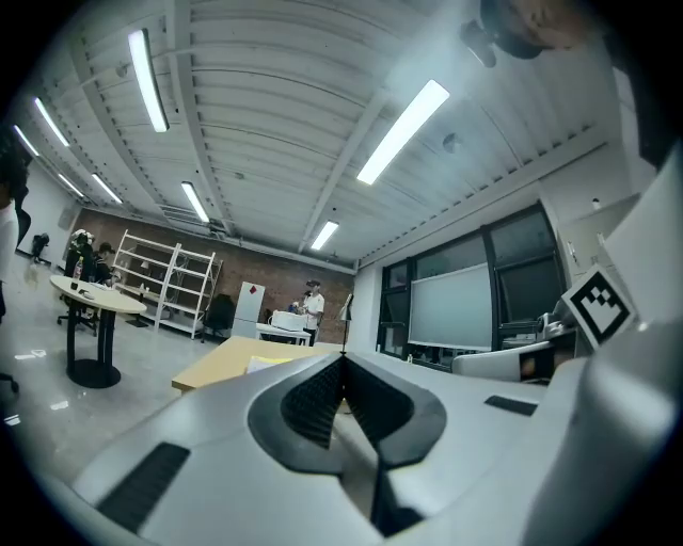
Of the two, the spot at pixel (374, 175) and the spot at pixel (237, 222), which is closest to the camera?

the spot at pixel (374, 175)

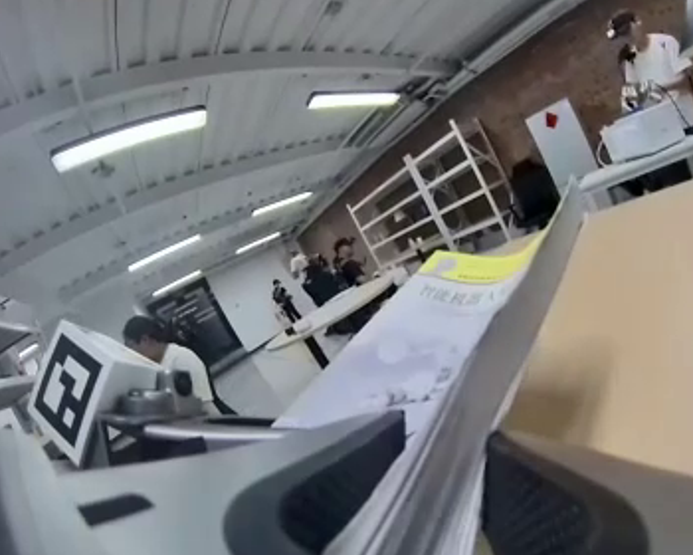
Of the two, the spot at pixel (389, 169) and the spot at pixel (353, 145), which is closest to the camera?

the spot at pixel (353, 145)

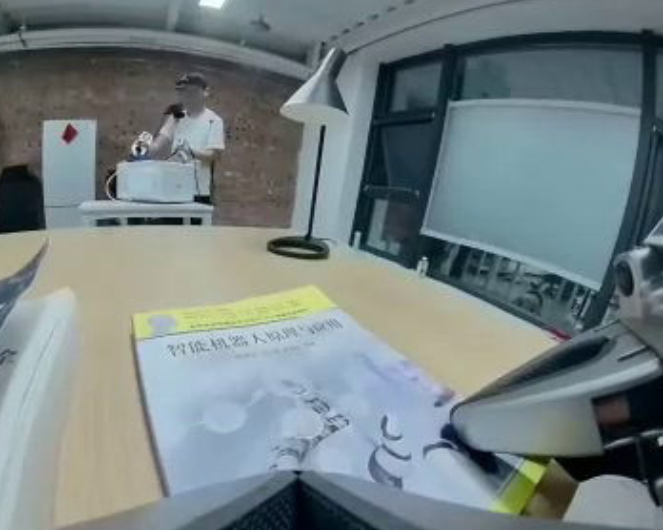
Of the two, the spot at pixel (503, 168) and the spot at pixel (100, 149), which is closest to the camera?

the spot at pixel (503, 168)

